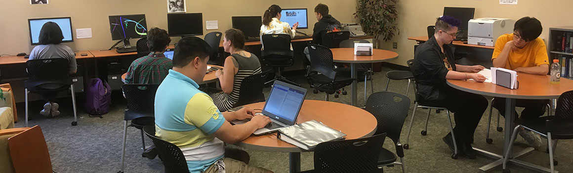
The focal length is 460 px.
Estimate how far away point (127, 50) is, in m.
5.99
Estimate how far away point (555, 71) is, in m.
3.45
